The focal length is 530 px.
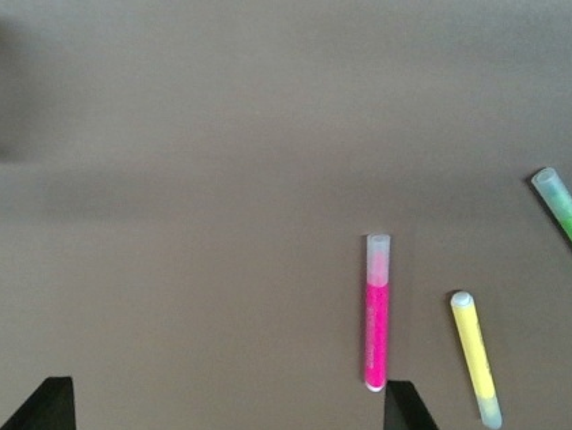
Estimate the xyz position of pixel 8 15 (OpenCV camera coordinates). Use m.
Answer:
(-0.165, -0.119, 0.304)

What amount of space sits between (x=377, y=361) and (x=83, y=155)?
26.2 centimetres

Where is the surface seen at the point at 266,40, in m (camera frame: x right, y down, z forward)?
(-0.012, -0.106, 0.318)

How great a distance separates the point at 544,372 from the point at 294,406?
20.2 centimetres

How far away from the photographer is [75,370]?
41.1 centimetres

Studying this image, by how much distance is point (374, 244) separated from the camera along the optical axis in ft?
1.22

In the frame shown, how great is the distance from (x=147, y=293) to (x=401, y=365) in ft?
0.68

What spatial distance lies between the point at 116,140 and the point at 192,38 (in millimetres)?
83

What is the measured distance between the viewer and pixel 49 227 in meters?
0.36

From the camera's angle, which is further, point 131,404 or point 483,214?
point 131,404

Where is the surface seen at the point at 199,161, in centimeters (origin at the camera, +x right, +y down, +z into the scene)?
(-5.8, -3.6, 34.7)

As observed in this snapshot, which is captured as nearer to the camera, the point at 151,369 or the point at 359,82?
the point at 359,82

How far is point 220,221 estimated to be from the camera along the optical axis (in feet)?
1.20

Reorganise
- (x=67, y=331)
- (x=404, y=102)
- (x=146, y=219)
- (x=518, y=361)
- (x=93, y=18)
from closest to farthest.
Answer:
(x=93, y=18) → (x=404, y=102) → (x=146, y=219) → (x=67, y=331) → (x=518, y=361)

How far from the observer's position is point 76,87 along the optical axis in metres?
0.32

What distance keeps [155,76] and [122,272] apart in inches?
5.67

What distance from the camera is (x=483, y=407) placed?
42.9cm

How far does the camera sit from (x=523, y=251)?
1.257 feet

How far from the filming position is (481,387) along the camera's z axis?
1.372 ft

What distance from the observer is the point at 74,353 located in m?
0.41

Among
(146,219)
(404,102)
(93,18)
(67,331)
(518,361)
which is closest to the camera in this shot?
(93,18)

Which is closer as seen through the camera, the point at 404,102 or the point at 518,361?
the point at 404,102

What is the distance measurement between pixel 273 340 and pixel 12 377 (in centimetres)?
21.3
